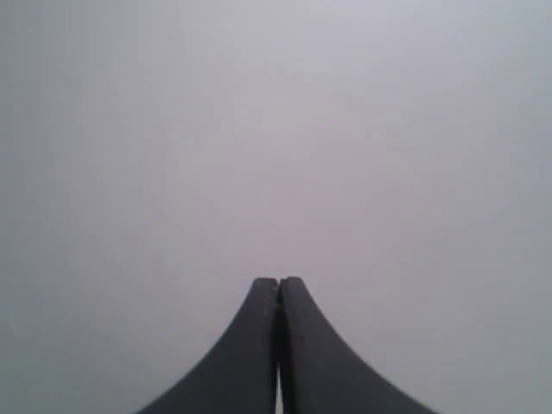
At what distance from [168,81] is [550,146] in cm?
42.4

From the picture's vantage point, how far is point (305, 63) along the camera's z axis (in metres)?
0.467

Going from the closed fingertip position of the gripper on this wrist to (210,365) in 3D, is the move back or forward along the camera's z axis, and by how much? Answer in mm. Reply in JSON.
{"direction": "back", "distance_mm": 46}

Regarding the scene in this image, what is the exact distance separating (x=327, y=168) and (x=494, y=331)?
257mm

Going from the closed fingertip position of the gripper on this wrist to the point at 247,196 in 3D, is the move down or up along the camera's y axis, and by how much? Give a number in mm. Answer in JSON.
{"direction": "up", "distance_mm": 27}

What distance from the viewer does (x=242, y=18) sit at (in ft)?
1.535

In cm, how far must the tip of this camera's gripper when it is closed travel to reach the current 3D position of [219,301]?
36.5

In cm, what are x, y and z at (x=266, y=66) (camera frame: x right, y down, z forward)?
(-0.8, -13.5, 46.8)

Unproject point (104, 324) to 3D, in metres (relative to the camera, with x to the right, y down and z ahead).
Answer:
(-0.186, 0.148, 0.470)

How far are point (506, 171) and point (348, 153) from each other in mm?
174

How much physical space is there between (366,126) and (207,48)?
0.639ft

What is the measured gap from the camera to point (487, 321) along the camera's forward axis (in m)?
0.472

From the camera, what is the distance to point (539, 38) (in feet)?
1.531

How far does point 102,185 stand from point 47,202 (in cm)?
6.2

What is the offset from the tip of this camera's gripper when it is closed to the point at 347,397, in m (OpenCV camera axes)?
(0.009, -0.003, -0.056)

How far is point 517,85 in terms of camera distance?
0.468 meters

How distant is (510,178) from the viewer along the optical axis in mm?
470

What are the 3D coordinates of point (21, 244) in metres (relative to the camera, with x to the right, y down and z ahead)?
(-0.277, 0.060, 0.471)

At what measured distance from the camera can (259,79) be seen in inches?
18.41

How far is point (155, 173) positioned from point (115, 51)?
0.462 ft

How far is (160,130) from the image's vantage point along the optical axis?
0.470 meters

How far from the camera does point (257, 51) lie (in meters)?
0.468
